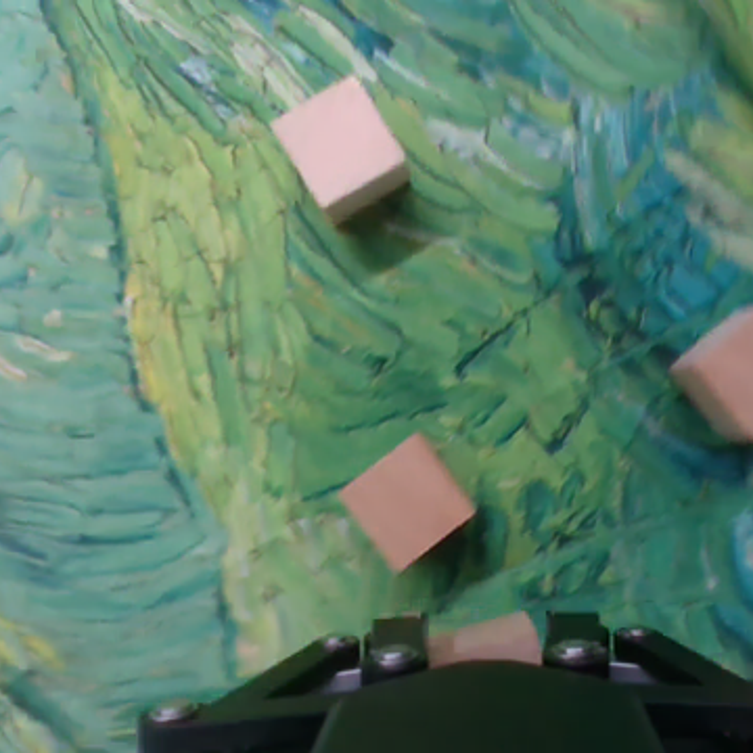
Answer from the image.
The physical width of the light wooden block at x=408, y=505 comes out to 3.0 cm.
